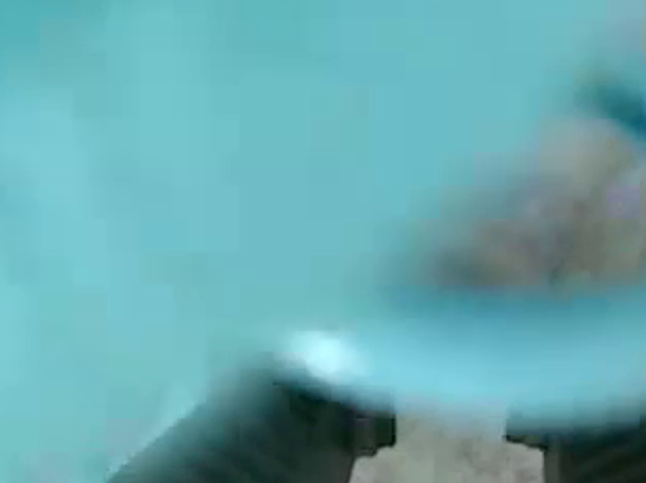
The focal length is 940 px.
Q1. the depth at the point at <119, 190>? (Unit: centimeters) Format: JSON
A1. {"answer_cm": 11.7}

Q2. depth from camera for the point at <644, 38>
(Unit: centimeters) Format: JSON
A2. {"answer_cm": 10.3}

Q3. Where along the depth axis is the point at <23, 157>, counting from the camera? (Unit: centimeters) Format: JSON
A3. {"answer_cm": 11.7}

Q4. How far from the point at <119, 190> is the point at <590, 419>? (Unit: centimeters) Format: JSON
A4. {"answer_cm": 6.2}

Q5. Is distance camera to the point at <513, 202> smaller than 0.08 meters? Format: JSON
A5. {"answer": false}

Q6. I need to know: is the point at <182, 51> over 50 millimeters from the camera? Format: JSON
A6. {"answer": true}

